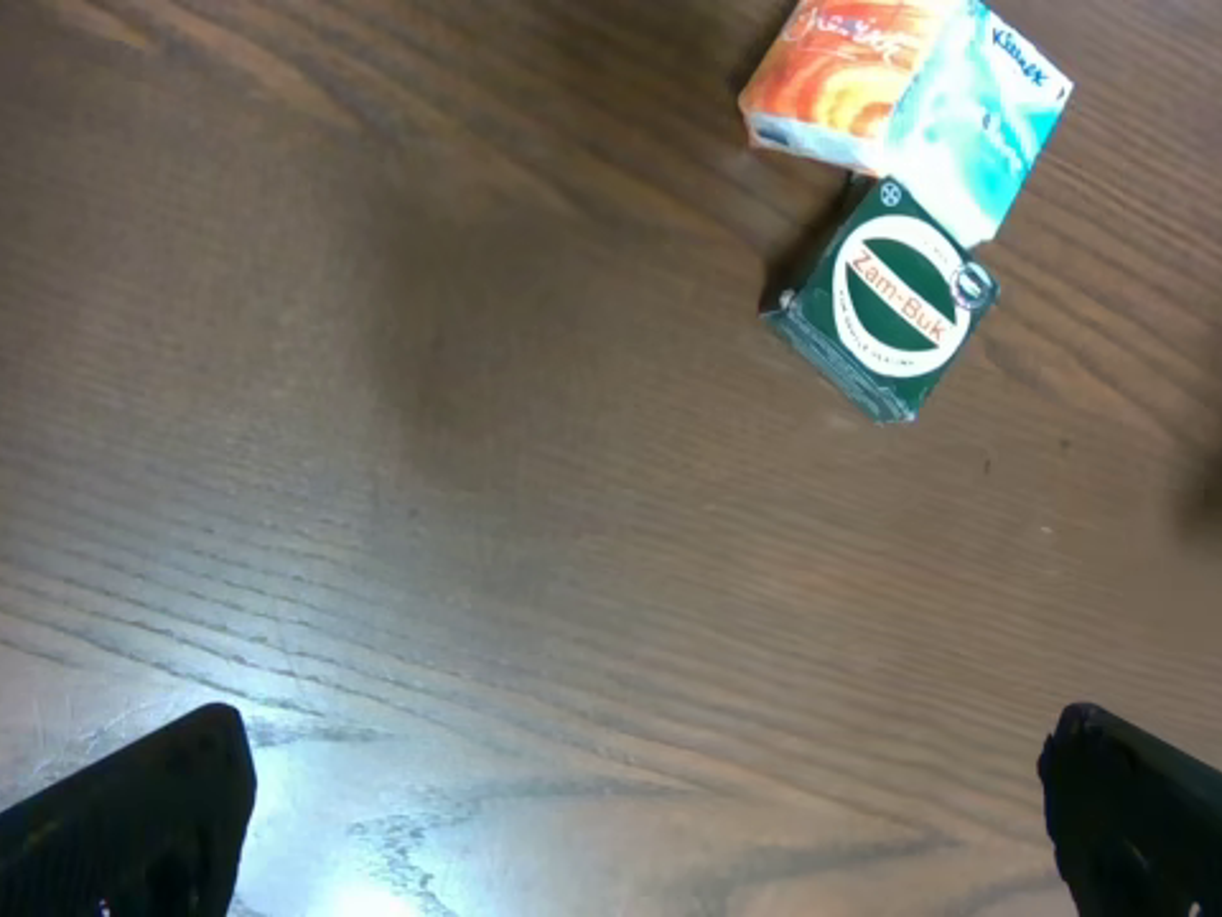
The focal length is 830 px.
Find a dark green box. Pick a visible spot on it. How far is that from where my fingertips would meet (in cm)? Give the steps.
Where the fingertips would meet: at (632, 753), depth: about 9.5 cm
Dark green box: at (884, 306), depth: about 28.5 cm
Forward = object depth - fingertip depth = 28.5 - 9.5 = 19.0 cm
Right of the fingertips: about 8.5 cm
Down from the fingertips: about -8.7 cm
Distance = sqrt(forward^2 + right^2 + down^2) = sqrt(19.0^2 + 8.5^2 + (-8.7)^2) = 22.6 cm
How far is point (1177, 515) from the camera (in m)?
0.351
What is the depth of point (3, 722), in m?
0.237
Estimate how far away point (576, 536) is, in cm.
28.1
